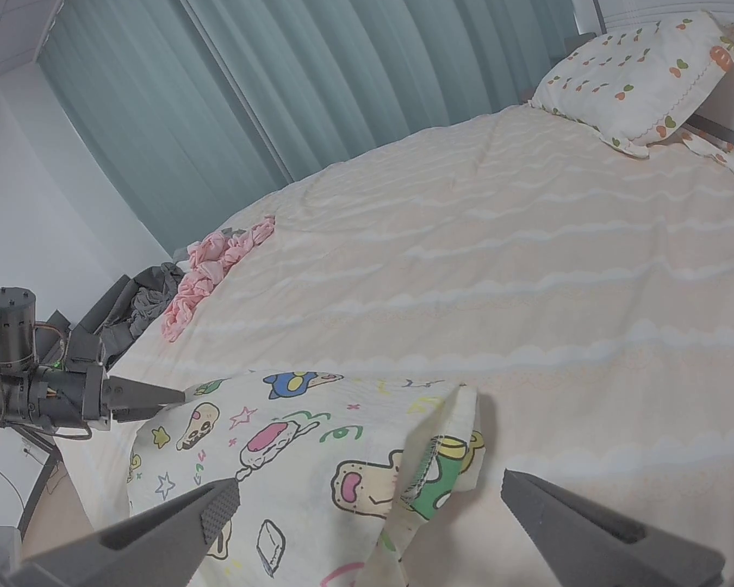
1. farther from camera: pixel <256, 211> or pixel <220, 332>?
pixel <256, 211>
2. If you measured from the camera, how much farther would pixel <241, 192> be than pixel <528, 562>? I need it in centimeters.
169 centimetres
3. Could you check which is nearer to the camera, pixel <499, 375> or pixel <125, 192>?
pixel <499, 375>
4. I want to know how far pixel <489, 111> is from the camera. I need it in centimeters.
118 centimetres
